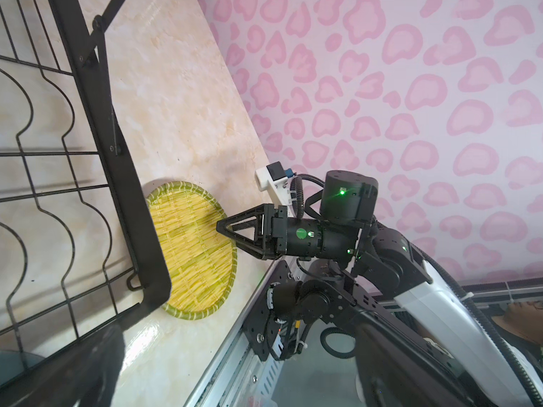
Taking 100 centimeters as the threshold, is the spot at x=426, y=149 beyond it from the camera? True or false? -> False.
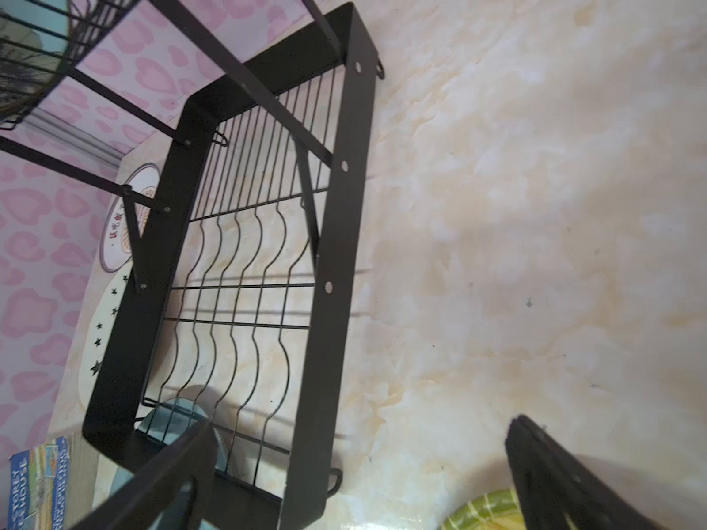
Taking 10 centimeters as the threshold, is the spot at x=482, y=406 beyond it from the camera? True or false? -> True.
